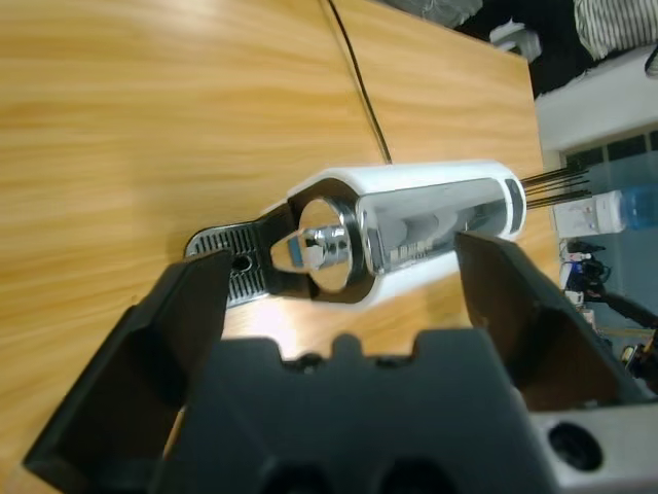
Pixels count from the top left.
What is the direct line distance between pixel 437,208 and pixel 22,379?
[A] 40.7 in
[B] 24.1 in
[C] 8.4 in
[D] 14.2 in
Answer:
D
Depth reading at pixel 21,111?
[A] 9.6 in
[B] 4.4 in
Answer:
A
Determine whether pixel 22,379 or pixel 390,143 is closer to the camera.
[A] pixel 22,379
[B] pixel 390,143
Answer:
A
Estimate the true distance between pixel 348,117 and pixel 390,143.
[A] 1.2 in
[B] 3.5 in
[C] 2.1 in
Answer:
B
Where along the depth axis is pixel 437,208, counting from the camera?
[A] 4.0 in
[B] 6.0 in
[C] 9.2 in
[D] 2.6 in
Answer:
C
Pixel 399,58 and pixel 21,111: distance?
[A] 20.1 in
[B] 10.2 in
Answer:
A
